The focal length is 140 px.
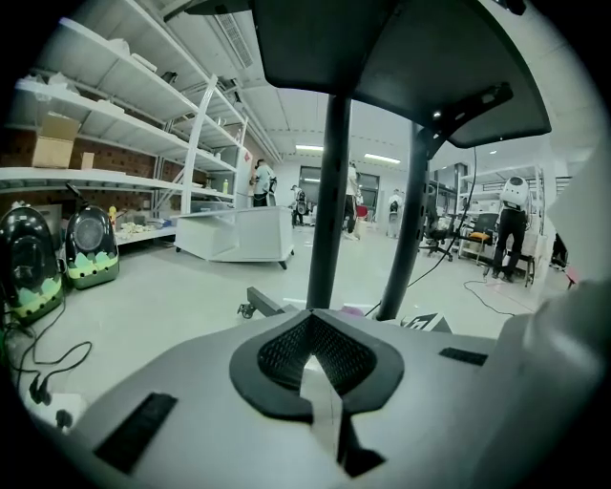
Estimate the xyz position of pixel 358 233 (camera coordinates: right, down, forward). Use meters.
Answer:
(1.144, -0.156, 3.119)

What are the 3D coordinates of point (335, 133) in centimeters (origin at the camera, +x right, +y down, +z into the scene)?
(4.9, -18.6, 21.4)

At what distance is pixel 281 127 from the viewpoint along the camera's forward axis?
11.338 feet

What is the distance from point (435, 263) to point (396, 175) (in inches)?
202.02

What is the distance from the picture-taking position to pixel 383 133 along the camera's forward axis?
3086 millimetres

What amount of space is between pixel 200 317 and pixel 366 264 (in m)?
1.306

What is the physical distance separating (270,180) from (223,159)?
1028 millimetres

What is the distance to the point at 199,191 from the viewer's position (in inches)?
53.03

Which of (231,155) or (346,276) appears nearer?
(346,276)

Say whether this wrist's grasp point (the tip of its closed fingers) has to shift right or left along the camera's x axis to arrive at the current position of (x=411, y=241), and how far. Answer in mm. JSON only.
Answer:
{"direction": "right", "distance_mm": 222}

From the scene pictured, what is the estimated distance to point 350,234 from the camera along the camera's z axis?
10.145 ft

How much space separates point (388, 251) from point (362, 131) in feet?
11.035

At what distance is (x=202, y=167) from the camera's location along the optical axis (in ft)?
5.893

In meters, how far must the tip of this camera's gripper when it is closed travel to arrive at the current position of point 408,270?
0.289

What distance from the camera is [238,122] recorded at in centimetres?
184.7

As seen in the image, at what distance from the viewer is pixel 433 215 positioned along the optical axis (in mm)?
1828

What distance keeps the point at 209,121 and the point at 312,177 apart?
14.875 feet

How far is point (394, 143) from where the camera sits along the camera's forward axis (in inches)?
135.04

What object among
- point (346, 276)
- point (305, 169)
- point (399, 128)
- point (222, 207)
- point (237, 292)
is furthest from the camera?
point (305, 169)

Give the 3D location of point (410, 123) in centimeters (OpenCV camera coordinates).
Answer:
(24.9, -28.1, 24.4)

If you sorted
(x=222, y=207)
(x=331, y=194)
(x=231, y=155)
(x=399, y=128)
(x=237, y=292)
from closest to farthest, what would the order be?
(x=331, y=194)
(x=237, y=292)
(x=222, y=207)
(x=231, y=155)
(x=399, y=128)

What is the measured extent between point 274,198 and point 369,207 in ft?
14.007

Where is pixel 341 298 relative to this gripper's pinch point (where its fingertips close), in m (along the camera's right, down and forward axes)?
(0.163, 0.239, 0.577)

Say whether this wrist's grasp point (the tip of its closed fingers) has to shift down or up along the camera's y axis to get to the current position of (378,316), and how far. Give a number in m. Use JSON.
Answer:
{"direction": "down", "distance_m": 0.149}

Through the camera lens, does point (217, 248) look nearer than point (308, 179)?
Yes

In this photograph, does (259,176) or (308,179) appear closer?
(259,176)

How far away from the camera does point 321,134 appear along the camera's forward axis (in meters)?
3.695
